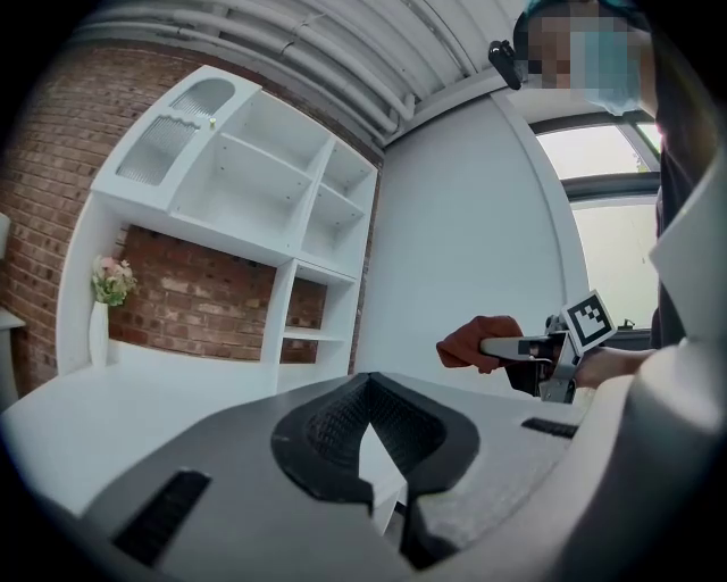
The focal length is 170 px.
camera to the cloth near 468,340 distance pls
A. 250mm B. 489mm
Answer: A.
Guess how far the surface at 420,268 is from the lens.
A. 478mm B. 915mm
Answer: B.
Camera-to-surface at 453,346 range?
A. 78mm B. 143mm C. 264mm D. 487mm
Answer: C.
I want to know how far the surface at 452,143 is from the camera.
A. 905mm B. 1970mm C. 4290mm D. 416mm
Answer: A.
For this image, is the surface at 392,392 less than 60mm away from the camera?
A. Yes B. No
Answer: B.
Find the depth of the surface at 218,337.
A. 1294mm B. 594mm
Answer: B.
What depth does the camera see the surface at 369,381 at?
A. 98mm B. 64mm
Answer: A.
